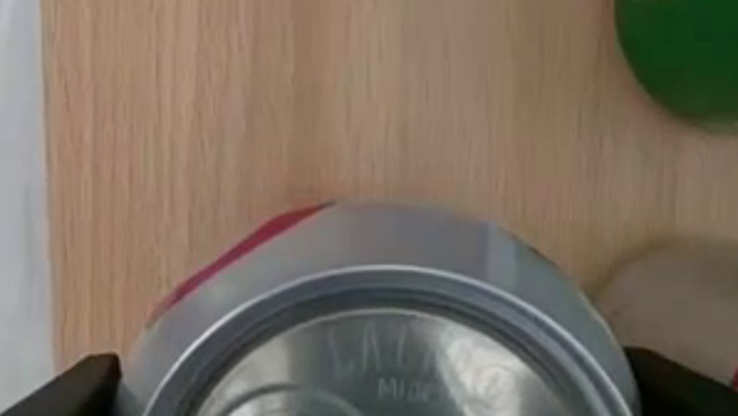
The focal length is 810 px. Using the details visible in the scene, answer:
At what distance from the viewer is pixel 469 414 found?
95 millimetres

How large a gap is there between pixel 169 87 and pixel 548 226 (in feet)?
0.336

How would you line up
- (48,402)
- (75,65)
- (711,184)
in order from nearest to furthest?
(48,402) < (75,65) < (711,184)

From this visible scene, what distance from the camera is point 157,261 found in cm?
19.7

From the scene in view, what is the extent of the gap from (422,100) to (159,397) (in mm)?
134

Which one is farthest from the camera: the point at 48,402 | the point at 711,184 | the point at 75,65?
the point at 711,184

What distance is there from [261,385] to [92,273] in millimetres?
117

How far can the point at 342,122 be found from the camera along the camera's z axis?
0.667 feet

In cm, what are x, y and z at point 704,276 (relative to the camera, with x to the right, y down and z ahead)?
(7.5, 1.6, 18.7)

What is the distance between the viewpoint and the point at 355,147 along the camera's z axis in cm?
20.4

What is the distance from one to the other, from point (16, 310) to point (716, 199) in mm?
205

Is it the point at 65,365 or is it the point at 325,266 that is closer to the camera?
the point at 325,266

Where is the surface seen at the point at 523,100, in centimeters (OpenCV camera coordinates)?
(3.8, -2.7, 21.0)

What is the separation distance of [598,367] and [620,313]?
0.366 ft

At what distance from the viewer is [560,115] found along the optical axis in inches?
8.33

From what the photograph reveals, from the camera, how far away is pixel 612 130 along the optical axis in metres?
0.214

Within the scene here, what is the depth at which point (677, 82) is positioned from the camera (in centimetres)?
19.3

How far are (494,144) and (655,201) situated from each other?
0.046 meters

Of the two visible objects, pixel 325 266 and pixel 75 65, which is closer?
pixel 325 266

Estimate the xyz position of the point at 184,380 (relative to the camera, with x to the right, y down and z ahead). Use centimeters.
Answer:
(-2.1, 1.9, 8.8)

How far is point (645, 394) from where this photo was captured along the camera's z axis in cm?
9.6

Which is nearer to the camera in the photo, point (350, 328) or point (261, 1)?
point (350, 328)

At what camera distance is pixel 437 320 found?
0.095m
